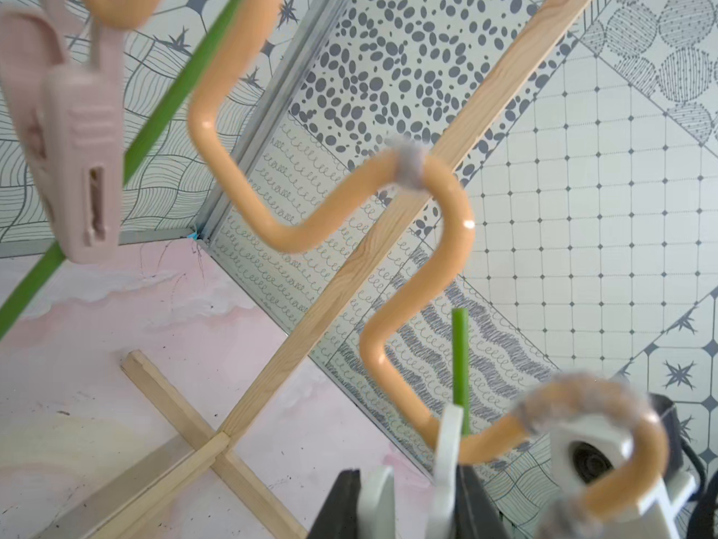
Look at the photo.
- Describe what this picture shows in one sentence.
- A tilted close-up view shows a wavy orange tube, a pink clothespin on a green rod and crossed wooden strips, with a pink surface and black-and-white patterned panels behind them.
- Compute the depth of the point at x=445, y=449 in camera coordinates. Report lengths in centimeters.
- Around 8.3 centimetres
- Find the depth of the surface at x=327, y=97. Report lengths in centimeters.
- Around 63.6 centimetres
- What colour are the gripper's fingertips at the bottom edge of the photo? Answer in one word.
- White
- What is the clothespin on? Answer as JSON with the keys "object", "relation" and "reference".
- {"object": "clothespin", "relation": "on", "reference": "green rod"}
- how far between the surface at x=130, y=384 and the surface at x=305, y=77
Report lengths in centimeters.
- Around 49.8 centimetres
